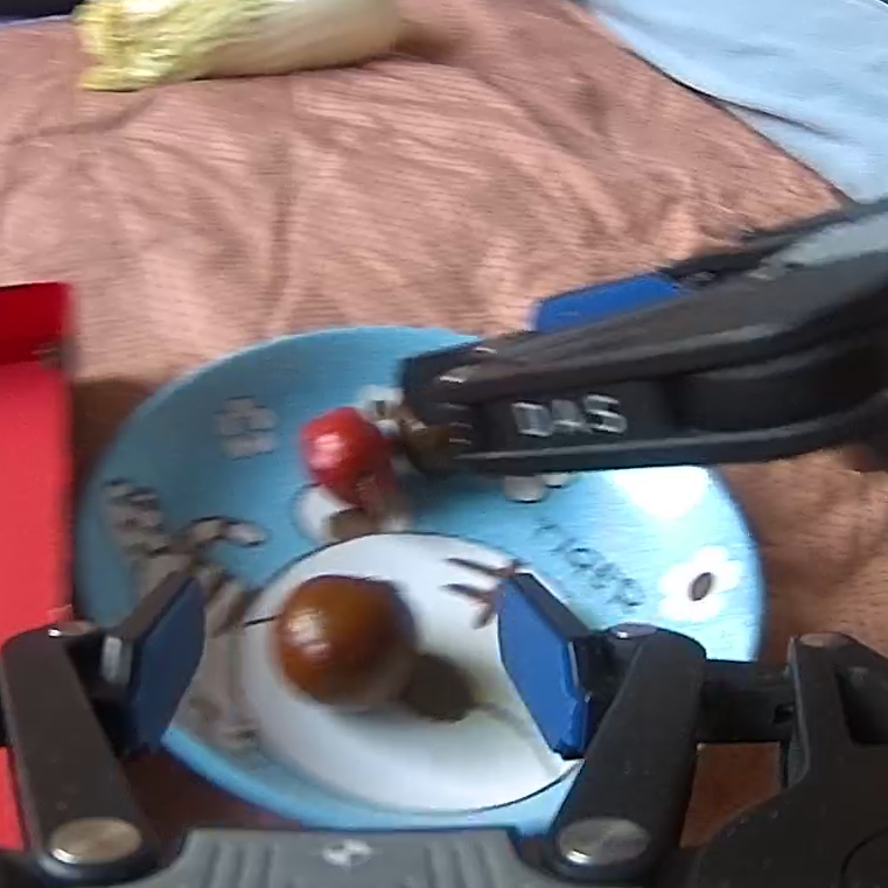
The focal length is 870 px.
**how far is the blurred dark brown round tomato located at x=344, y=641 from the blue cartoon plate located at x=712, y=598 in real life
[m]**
They're about 0.117 metres apart.

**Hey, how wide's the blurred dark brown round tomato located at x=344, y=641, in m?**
I'd put it at 0.038 metres.

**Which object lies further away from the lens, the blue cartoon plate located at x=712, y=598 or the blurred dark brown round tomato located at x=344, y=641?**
That's the blue cartoon plate.

